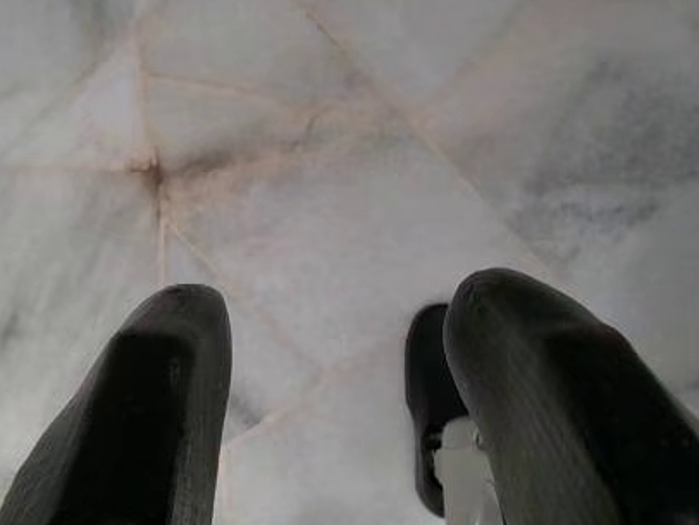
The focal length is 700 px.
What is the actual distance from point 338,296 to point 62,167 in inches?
12.22

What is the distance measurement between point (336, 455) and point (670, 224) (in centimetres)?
39.1

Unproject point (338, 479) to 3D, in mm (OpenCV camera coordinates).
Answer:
(-12, 212, 682)

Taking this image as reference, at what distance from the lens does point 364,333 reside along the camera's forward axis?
68.7 centimetres

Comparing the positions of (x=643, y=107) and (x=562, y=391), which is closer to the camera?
(x=562, y=391)

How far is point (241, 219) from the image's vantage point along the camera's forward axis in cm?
68.8

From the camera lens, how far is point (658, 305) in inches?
27.20

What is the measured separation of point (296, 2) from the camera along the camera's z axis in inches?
27.30

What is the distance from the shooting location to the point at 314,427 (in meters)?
0.684

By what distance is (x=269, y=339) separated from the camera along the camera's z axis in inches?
27.03

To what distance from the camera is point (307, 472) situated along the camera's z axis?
2.242 ft

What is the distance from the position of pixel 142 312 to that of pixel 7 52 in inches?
28.53

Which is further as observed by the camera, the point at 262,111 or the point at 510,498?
the point at 262,111

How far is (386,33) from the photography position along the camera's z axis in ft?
2.273

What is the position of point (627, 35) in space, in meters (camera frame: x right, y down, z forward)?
(0.268, -0.220, 0.695)

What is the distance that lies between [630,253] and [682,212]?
6.3cm

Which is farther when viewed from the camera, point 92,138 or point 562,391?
point 92,138

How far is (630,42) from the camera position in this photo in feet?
2.280

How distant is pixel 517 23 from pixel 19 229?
54.1 centimetres

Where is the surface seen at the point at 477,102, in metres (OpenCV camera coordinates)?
(0.124, -0.156, 0.692)

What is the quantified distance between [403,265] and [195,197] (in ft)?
0.714
